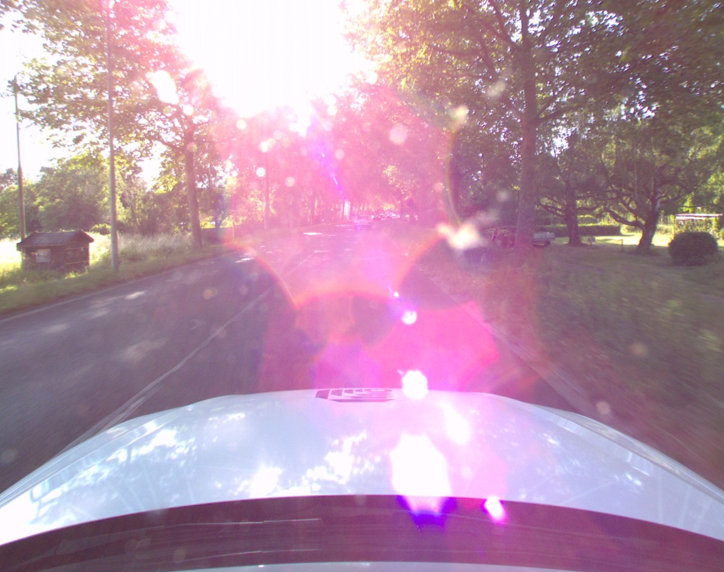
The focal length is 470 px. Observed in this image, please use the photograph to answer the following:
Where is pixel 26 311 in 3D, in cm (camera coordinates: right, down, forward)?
(-567, 42, 786)

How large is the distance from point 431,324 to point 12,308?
687 centimetres

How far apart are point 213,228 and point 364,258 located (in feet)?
129

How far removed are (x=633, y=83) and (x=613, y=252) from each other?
2041 cm

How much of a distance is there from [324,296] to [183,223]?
44.7 m

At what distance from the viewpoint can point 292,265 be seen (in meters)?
15.0

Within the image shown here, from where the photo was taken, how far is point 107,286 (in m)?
10.5

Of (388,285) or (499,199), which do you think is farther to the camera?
(499,199)

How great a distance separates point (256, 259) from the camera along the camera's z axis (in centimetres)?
1734

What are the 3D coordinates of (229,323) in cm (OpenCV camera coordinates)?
(-194, 52, 691)

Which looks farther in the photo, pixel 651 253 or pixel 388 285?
pixel 651 253

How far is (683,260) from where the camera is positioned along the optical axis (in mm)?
21037

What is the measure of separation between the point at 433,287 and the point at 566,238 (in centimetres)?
3629

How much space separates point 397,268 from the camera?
44.8 ft

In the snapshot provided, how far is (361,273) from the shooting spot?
12516mm

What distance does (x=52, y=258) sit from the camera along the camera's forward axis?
22.3m

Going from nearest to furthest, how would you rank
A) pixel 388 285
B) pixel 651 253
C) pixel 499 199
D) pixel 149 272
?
1. pixel 388 285
2. pixel 149 272
3. pixel 651 253
4. pixel 499 199

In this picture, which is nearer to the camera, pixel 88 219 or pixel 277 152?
pixel 277 152

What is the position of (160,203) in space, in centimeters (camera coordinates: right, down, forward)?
(-2218, -892, 4983)

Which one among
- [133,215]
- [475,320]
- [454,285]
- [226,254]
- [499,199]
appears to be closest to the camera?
[475,320]

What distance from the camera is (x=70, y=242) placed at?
22742 millimetres

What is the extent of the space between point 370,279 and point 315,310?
3.78 m

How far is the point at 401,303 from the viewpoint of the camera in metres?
8.37
